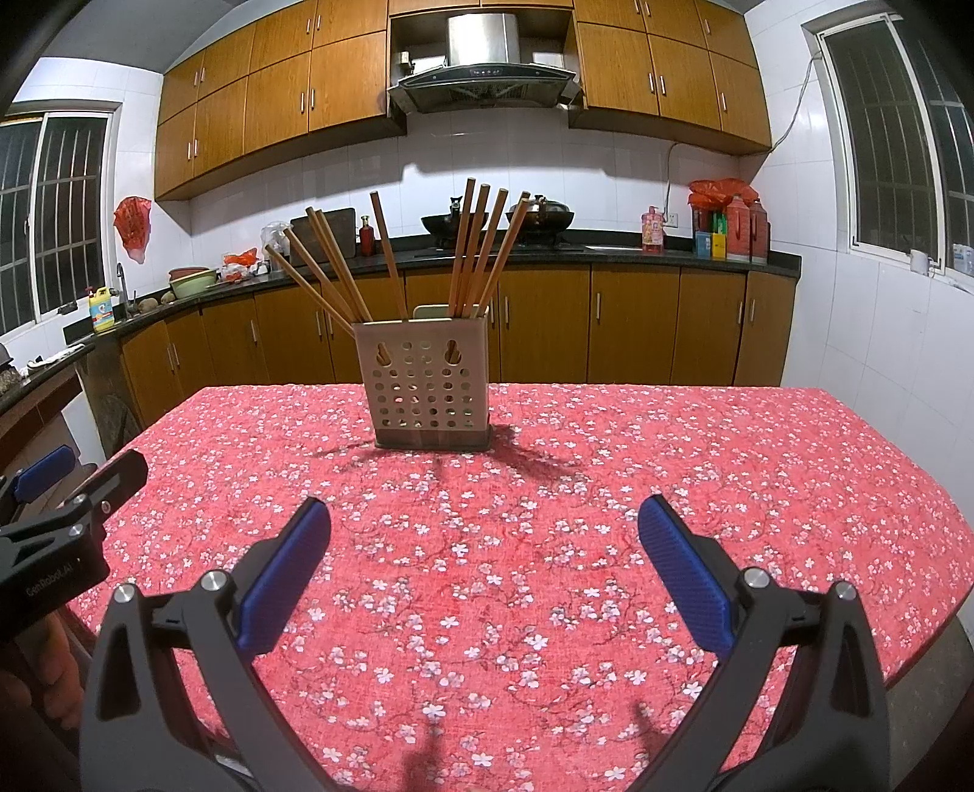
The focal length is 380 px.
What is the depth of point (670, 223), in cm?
180.6
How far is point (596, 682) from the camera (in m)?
0.162
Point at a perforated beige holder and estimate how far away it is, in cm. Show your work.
Position in the image: (427, 399)
Edge pixels: (419, 307), (423, 449)
Size in the image = √((423 - 419)² + (449 - 307)²) = 142 px
Real size ≈ 15.5 cm
Distance = focal length × real size / size in the image = 380 × 15.5 / 142 = 41.5 cm
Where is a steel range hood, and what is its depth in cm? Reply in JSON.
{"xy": [485, 81], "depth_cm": 122.4}
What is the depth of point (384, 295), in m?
1.467
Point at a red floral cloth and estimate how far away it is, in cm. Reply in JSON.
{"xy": [485, 625], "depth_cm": 20.6}
